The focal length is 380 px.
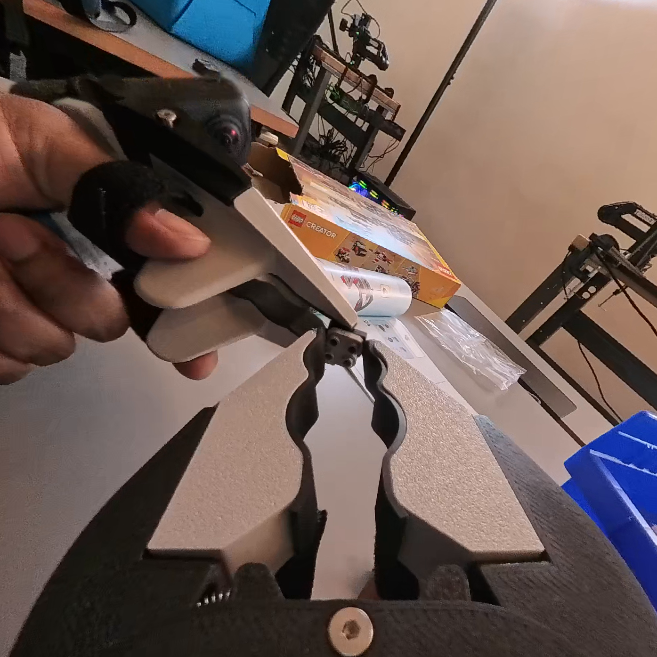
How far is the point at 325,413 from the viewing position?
0.26 m

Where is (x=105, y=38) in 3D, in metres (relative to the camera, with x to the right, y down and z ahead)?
(-0.408, -0.524, 0.802)

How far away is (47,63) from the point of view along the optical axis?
0.84 metres

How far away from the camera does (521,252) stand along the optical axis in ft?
8.51

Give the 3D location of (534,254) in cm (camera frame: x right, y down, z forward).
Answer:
(139.1, -46.6, 253.3)

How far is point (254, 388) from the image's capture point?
0.335 ft

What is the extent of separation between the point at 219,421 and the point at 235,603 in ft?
0.15

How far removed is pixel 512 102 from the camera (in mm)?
2669

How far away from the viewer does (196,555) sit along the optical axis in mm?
60

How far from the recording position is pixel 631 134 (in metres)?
2.18

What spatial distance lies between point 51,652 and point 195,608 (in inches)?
0.72

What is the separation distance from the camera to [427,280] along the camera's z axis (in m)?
0.51

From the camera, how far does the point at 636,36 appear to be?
7.164ft

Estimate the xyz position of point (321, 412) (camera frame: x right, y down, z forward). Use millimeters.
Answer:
(-4, 61, 259)
